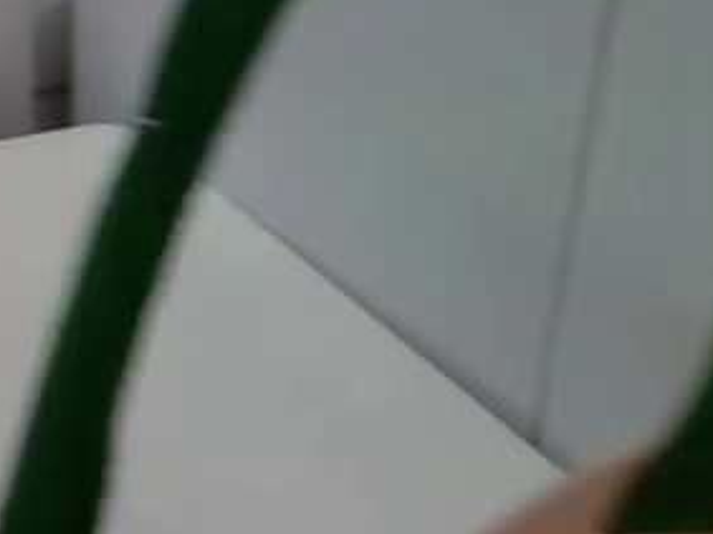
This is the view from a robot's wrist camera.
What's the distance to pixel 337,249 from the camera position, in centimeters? around 74.5 centimeters
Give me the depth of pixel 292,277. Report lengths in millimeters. around 751 millimeters
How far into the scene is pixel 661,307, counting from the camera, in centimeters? around 57.7 centimeters
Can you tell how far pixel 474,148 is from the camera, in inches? around 25.3 inches
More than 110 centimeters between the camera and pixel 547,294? no
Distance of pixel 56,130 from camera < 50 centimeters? no
